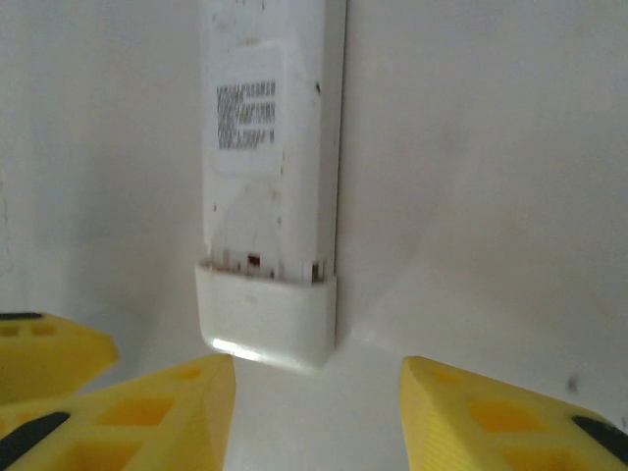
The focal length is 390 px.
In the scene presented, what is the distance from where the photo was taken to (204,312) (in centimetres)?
14.9

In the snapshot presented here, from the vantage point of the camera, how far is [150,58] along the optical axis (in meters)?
0.173

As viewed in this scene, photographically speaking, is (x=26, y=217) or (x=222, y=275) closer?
(x=222, y=275)

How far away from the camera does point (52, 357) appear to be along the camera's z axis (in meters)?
0.165

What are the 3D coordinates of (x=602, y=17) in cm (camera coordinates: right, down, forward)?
(6.7, -5.0, 8.8)

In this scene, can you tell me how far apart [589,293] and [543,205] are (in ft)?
0.082

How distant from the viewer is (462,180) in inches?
4.32

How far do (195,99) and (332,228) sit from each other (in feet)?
0.275

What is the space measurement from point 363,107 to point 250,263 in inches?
2.57

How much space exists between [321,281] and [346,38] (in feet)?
0.260

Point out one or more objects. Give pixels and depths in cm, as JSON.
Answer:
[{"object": "cover", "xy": [265, 316], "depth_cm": 13.6}, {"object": "remote", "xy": [270, 167], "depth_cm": 12.4}]

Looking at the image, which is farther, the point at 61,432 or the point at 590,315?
the point at 590,315

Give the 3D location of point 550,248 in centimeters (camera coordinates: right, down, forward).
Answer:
(6.3, 0.3, 10.0)

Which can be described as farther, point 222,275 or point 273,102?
point 222,275

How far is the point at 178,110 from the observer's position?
16.8cm

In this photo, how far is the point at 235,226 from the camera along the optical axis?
138 mm

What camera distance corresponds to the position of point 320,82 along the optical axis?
0.114m

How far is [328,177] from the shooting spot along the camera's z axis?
0.408 ft
